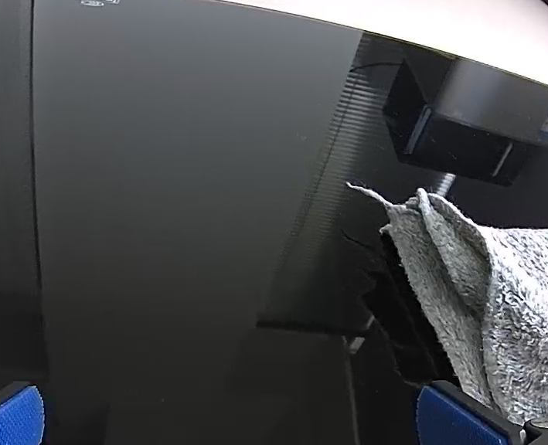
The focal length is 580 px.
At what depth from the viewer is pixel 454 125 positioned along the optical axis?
0.354m

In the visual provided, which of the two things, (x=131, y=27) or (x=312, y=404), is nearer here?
(x=312, y=404)

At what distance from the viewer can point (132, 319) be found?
19.6cm

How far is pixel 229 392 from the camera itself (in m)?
0.184

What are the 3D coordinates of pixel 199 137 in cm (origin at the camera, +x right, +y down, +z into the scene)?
(-3.6, -4.2, 28.0)

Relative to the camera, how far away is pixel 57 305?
19.2 cm

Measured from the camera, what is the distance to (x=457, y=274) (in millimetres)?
216

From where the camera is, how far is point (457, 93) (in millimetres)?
393

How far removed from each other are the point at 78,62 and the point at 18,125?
0.069 m

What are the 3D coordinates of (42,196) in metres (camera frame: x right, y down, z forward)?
(-0.096, -0.011, 0.228)

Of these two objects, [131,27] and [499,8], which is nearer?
[131,27]

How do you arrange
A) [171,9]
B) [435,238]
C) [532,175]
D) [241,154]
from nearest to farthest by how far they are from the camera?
1. [435,238]
2. [241,154]
3. [532,175]
4. [171,9]

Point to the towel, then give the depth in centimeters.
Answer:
[514,298], 20.2 centimeters

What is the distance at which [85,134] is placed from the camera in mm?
262

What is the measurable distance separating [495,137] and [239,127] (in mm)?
176

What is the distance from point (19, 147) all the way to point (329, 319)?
0.157m

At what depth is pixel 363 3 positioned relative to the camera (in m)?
0.583

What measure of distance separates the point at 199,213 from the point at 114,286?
0.176ft
